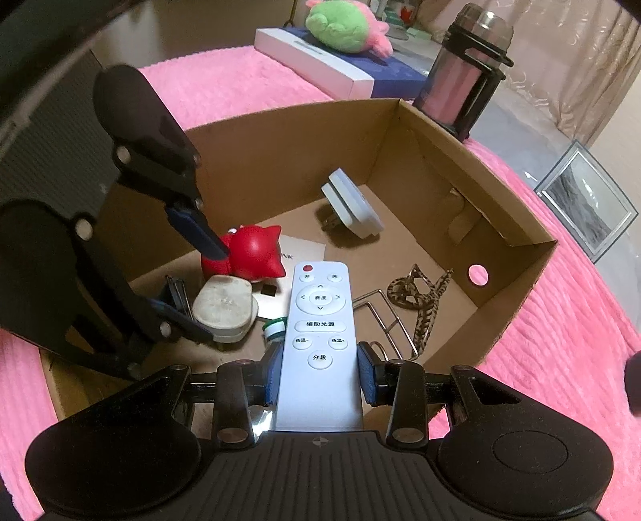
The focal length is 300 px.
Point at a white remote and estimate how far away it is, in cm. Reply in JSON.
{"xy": [319, 391], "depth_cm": 11.9}
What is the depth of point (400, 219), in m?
0.333
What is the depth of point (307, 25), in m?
0.485
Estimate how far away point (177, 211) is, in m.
0.147
